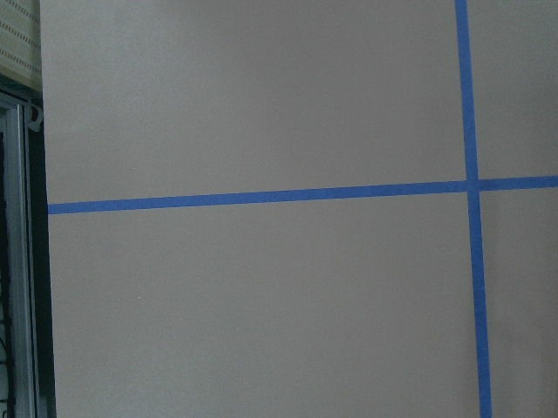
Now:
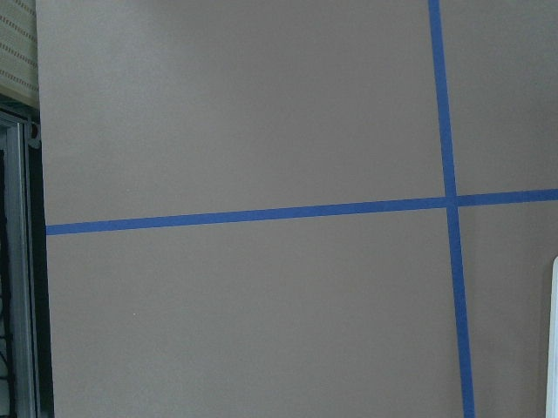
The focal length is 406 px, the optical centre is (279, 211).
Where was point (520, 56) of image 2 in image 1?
[548, 34]
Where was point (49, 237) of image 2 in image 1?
[51, 216]
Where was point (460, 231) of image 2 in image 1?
[481, 216]
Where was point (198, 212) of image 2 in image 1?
[207, 192]
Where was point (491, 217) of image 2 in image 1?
[513, 202]
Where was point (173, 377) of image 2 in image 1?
[178, 363]
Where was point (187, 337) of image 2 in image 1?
[193, 322]
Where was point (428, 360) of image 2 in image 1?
[444, 349]
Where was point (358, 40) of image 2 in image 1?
[379, 15]
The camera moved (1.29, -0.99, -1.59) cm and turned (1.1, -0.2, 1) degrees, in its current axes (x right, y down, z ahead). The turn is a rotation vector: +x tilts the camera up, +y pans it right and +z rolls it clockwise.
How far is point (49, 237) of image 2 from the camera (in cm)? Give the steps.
Same point in image 1: (51, 216)
Lens distortion: small
Corrected for the turn = (51, 216) rotated by (-1.1, 0.2, -1) degrees = (53, 228)
Shift in y = 228 - 237 = -9 px, too small to triangulate
Depth ≈ 41.1 cm
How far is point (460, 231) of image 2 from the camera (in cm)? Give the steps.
Same point in image 1: (481, 216)
Lens distortion: small
Corrected for the turn = (481, 216) rotated by (-1.1, 0.2, -1) degrees = (483, 220)
Shift in x = 483 - 460 = 23 px
Pixels from centre = 483 - 279 = 204 px
Depth = (focal length * move right - pixels from centre * move ahead) / shift = (406 * 1.29 - 204 * (-1.59)) / 23 = (523.74 - (-324.36)) / 23 = 848.1 / 23 = 36.9 cm
